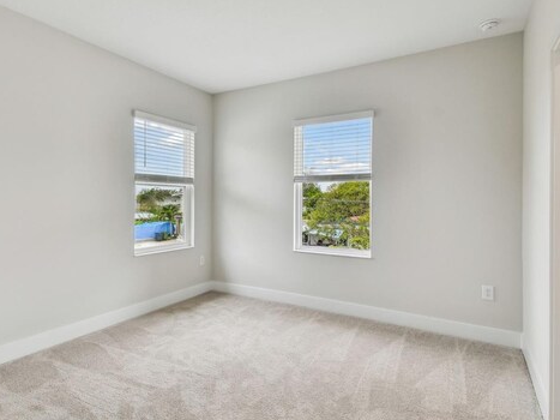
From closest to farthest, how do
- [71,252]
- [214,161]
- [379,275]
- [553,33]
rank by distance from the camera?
[553,33]
[71,252]
[379,275]
[214,161]

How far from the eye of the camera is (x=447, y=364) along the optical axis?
2818 millimetres

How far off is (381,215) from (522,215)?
1143 millimetres

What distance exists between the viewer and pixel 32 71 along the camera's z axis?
8.93 ft

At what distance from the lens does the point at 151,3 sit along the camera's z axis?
2.48 metres

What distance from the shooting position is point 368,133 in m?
3.74

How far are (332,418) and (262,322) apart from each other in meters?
1.58

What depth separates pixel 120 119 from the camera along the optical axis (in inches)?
135

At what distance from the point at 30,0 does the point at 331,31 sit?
2.29 metres

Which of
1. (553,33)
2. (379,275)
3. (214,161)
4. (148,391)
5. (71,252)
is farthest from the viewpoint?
(214,161)

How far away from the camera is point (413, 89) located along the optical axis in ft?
11.4

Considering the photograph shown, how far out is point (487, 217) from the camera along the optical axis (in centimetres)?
321

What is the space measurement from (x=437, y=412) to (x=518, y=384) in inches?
29.5

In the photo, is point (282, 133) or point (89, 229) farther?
point (282, 133)

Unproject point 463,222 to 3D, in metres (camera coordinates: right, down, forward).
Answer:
(1.64, 0.11, 3.31)

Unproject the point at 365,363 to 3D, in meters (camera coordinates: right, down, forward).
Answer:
(0.64, 1.16, 2.81)

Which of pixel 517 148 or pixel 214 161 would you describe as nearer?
pixel 517 148

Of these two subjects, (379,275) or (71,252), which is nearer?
(71,252)

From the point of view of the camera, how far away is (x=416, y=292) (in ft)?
11.6

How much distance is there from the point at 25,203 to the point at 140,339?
1.46 m

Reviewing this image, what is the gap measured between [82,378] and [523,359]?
328 cm

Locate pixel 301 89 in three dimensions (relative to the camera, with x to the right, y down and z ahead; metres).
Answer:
(0.24, -1.39, 4.08)

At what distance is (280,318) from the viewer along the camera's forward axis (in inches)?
147
